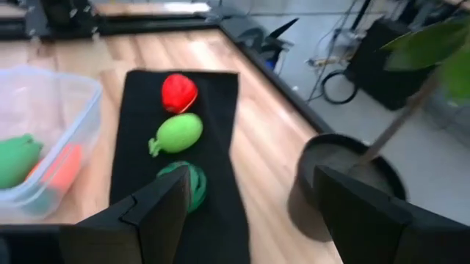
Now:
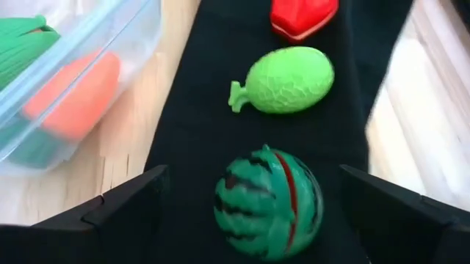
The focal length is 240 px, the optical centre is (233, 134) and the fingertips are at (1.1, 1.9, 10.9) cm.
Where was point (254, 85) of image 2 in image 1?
[162, 138]
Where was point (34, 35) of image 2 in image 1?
[26, 146]
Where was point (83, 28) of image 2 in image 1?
[70, 131]
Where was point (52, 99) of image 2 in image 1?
[51, 174]
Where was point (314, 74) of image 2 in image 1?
[193, 126]
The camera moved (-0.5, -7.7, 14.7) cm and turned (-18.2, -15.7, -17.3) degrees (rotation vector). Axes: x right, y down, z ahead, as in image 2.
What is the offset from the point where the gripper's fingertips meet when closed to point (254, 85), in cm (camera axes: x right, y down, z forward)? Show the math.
Same point in image 1: (162, 138)
Lens distortion: small
With the camera's turn undone = (162, 138) rotated by (18.2, 15.7, 17.3) degrees = (241, 50)
Disparity in y = 50 − 85 = -35 px
Pixels from centre = 50 − 134 = -84 px
Depth = (focal length × move down − pixels from centre × move ahead) ÷ disparity = (240 × (-7.7) − (-84) × 14.7) ÷ (-35) = (-1848 − (-1234.8)) ÷ (-35) = -613.2 ÷ (-35) = 17.5 cm
Right of the camera = (x − centre x) × depth ÷ focal length = (254 − 233) × 17.5 ÷ 240 = 1.5 cm
Down from the camera = (y − centre y) × depth ÷ focal length = (85 − 134) × 17.5 ÷ 240 = -3.6 cm
From the fingertips = (right, down, depth) − fingertips = (1.5, -3.6, 17.5) − (1.1, 1.9, 10.9) = (0.4, -5.5, 6.6) cm
Would the fingertips close on that exact spot? no
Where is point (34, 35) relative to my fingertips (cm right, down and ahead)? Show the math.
Same point in image 1: (26, 146)
Lens distortion: small
With the camera's turn undone = (26, 146) rotated by (18.2, 15.7, 17.3) degrees = (126, 26)
Disparity in x = 126 − 34 = 92 px
Pixels from centre = 126 − 233 = -107 px
Depth = (focal length × move right − pixels from centre × move ahead) ÷ disparity = (240 × (-0.5) − (-107) × 14.7) ÷ 92 = (-120 − (-1572.9)) ÷ 92 = 1452.9 ÷ 92 = 15.8 cm
Right of the camera = (x − centre x) × depth ÷ focal length = (34 − 233) × 15.8 ÷ 240 = -13.1 cm
Down from the camera = (y − centre y) × depth ÷ focal length = (35 − 134) × 15.8 ÷ 240 = -6.5 cm
From the fingertips = (right, down, depth) − fingertips = (-13.1, -6.5, 15.8) − (1.1, 1.9, 10.9) = (-14.2, -8.4, 4.9) cm
Would the fingertips close on that exact spot? no
